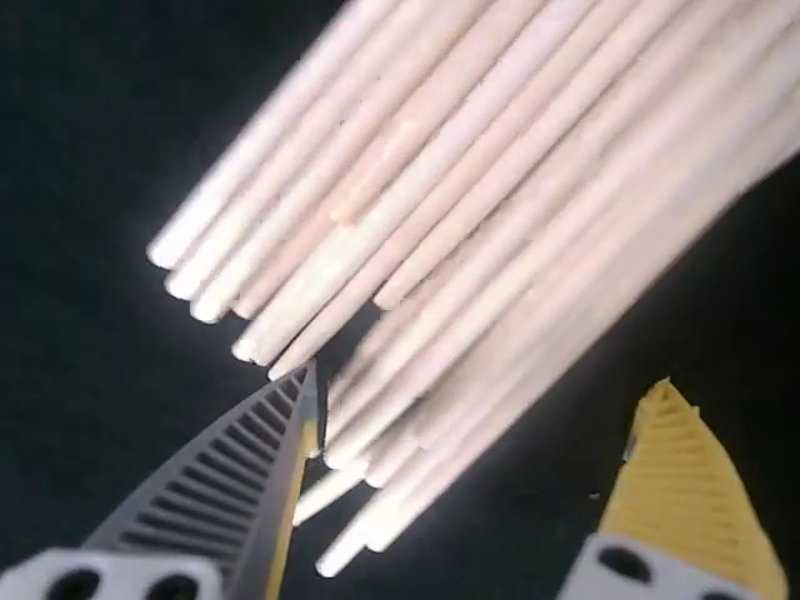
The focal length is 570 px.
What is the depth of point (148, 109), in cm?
10.8
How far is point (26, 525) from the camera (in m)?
0.144
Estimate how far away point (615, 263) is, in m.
0.105
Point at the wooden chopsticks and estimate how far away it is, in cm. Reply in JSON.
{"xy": [501, 225], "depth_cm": 10.5}
